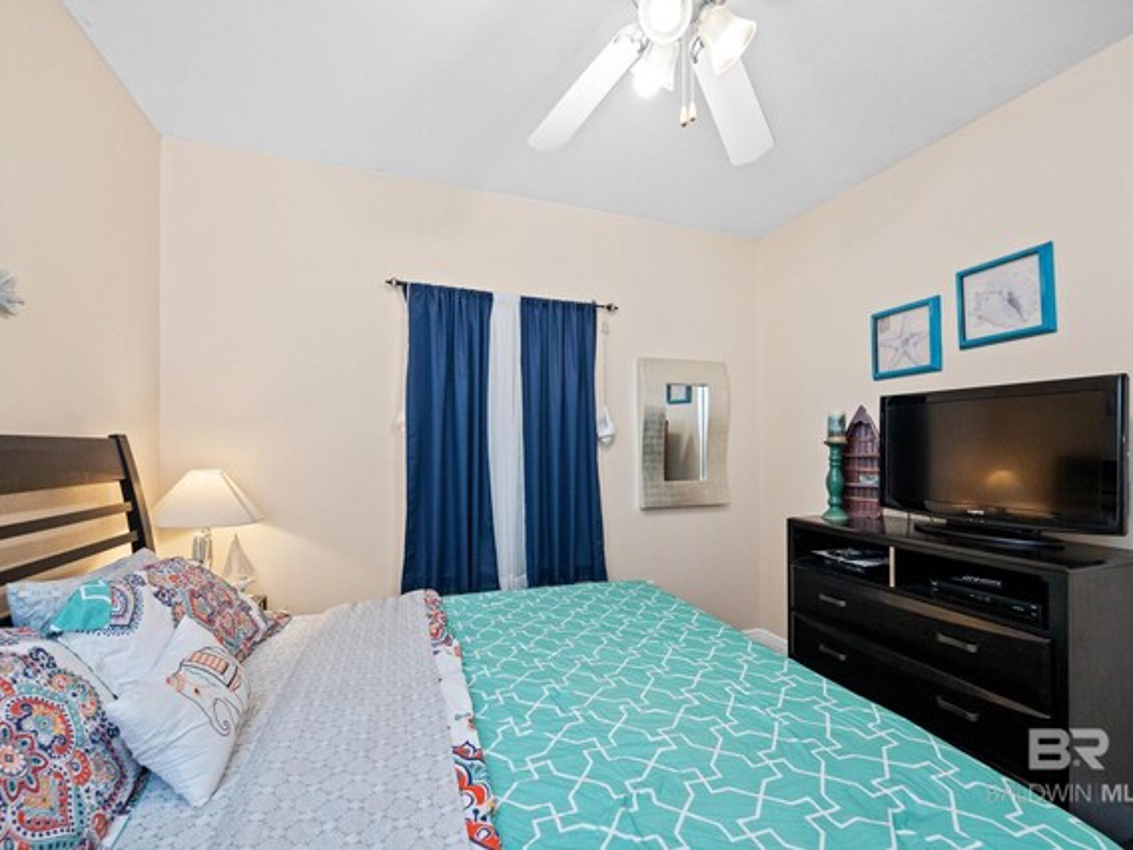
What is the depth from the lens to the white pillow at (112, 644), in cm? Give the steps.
Edge pixels: (86, 667), (162, 602)
Real size across the view: about 20.4 cm
Apparent size = sqrt((162 - 86)^2 + (667 - 602)^2) = 100 px
Focal length: about 520 px
Distance from the camera = focal length * real size / apparent size = 520 * 20.4 / 100 = 106.1 cm
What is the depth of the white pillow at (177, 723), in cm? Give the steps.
Edge pixels: (235, 657), (140, 765)
Real size across the view: about 26.8 cm
Apparent size = sqrt((235 - 140)^2 + (765 - 657)^2) = 144 px
Distance from the camera = focal length * real size / apparent size = 520 * 26.8 / 144 = 96.8 cm
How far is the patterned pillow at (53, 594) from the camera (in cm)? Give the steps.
Edge pixels: (5, 599), (157, 559)
Real size across the view: about 35.0 cm
Apparent size = sqrt((157 - 5)^2 + (599 - 559)^2) = 157 px
Distance from the camera = focal length * real size / apparent size = 520 * 35.0 / 157 = 115.9 cm
